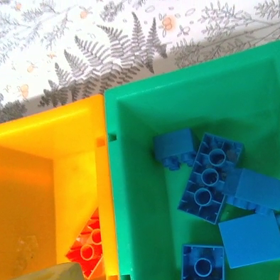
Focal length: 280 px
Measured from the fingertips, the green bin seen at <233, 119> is 16.7 centimetres away.
